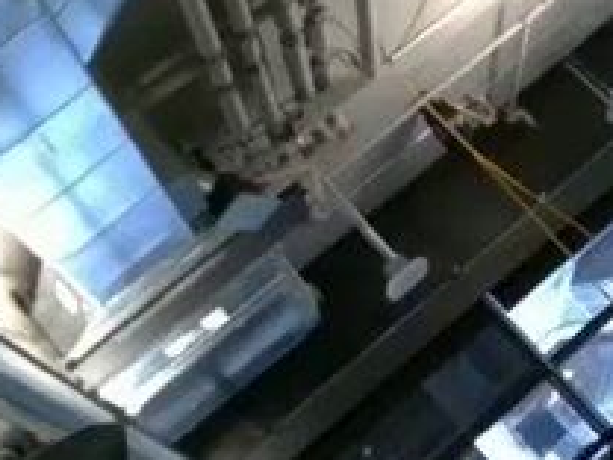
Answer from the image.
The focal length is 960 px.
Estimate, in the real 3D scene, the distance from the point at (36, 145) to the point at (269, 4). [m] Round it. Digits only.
0.9
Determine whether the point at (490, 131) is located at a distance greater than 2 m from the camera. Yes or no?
yes
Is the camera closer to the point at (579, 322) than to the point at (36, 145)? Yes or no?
no
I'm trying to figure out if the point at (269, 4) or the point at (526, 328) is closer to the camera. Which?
point at (269, 4)
